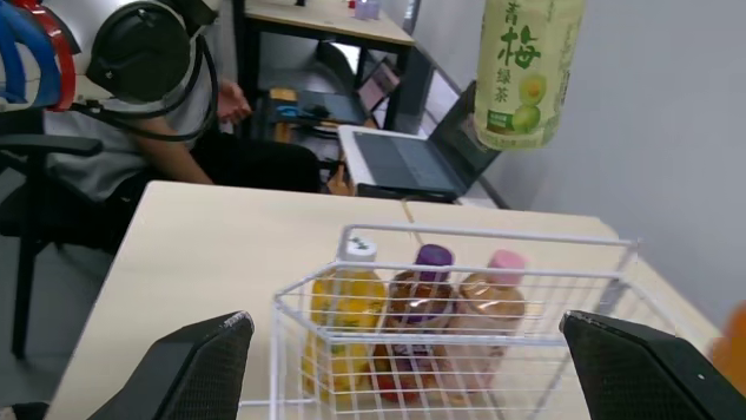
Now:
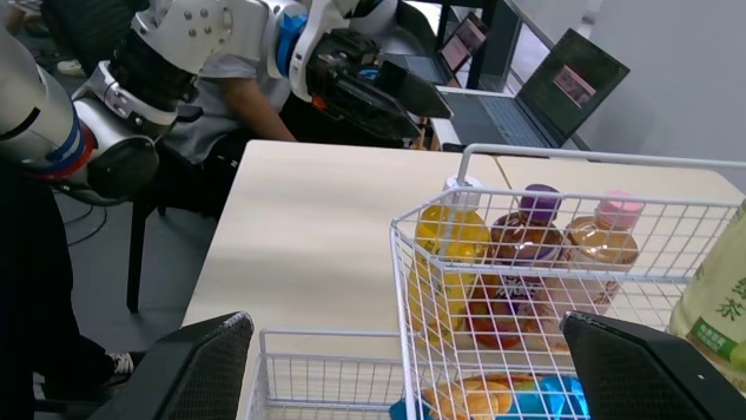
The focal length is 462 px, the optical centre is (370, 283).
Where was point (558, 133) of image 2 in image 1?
[466, 175]
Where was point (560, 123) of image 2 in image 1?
[469, 162]
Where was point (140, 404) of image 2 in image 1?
on the gripper
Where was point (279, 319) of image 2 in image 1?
hidden
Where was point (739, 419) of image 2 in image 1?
on the gripper
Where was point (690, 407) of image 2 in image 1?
on the gripper
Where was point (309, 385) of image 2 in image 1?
out of view
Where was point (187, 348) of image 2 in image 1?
on the gripper
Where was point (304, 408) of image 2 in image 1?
out of view
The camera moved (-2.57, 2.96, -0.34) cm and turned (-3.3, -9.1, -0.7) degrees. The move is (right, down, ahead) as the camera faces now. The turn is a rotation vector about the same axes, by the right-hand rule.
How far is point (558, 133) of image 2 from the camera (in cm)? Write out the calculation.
Match in image 1: (466, 175)
Lens distortion: small
Without the rotation = (466, 175) rotated by (3.3, 9.1, 0.7) degrees = (550, 142)
Shift in y = 142 - 133 = 9 px, too small to triangulate
Estimated depth ≈ 107.5 cm
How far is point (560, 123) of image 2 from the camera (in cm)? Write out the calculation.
Match in image 1: (469, 162)
Lens distortion: small
Without the rotation = (469, 162) rotated by (3.3, 9.1, 0.7) degrees = (553, 128)
Shift in x = 553 - 560 = -7 px, too small to triangulate
Estimated depth ≈ 107.6 cm
